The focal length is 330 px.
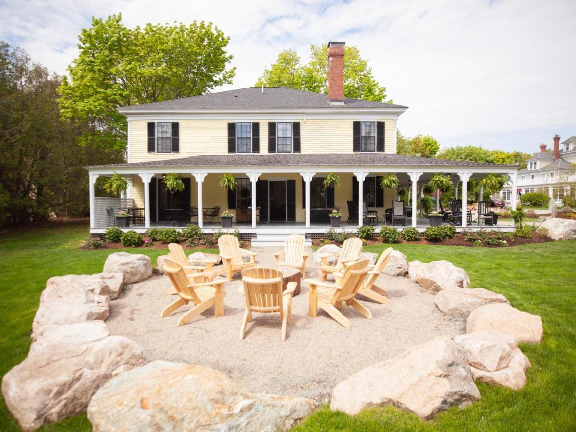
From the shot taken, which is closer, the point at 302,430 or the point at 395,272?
the point at 302,430

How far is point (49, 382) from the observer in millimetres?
2849

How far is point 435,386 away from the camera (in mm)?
2966

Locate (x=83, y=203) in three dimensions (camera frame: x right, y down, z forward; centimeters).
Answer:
(-1437, -85, 2248)

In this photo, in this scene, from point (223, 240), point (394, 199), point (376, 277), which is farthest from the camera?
point (394, 199)

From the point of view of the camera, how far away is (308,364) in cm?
390

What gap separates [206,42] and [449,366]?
25298 mm

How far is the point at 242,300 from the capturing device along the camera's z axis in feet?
20.6

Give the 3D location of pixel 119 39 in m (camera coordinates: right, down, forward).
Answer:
(-10.74, -11.27, 20.44)

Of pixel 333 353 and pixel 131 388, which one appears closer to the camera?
pixel 131 388

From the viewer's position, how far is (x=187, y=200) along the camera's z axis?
1584 centimetres

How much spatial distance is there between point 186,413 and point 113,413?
22.4 inches

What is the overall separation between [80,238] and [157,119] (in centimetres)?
664

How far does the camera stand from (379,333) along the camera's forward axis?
15.8ft

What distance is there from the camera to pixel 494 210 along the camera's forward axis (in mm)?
32267

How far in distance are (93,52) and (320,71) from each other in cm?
1879

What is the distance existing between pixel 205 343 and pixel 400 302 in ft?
12.2

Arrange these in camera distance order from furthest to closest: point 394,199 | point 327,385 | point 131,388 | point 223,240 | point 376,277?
point 394,199
point 223,240
point 376,277
point 327,385
point 131,388

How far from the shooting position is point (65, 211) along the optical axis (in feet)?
82.0

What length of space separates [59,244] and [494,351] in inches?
584

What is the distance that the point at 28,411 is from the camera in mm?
2725

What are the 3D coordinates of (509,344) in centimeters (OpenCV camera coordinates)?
(252, 146, 378)

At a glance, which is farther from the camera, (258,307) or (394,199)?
(394,199)
